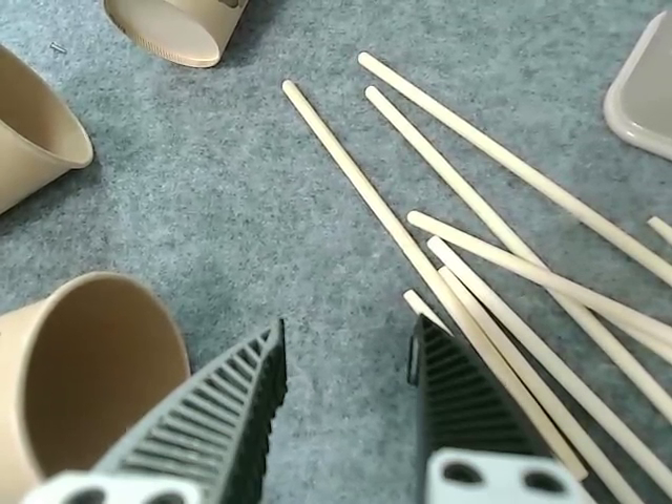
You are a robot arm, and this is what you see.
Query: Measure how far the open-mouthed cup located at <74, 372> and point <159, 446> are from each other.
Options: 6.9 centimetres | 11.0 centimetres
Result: 11.0 centimetres
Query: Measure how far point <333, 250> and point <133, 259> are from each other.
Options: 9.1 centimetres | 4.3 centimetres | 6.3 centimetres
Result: 9.1 centimetres
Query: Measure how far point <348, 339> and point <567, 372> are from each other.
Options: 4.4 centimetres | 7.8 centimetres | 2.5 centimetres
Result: 7.8 centimetres
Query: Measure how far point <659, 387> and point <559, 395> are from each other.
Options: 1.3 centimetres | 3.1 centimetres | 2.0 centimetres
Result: 3.1 centimetres
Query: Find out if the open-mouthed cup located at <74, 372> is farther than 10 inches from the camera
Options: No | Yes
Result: No
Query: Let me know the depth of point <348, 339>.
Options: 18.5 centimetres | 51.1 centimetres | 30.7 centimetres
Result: 18.5 centimetres
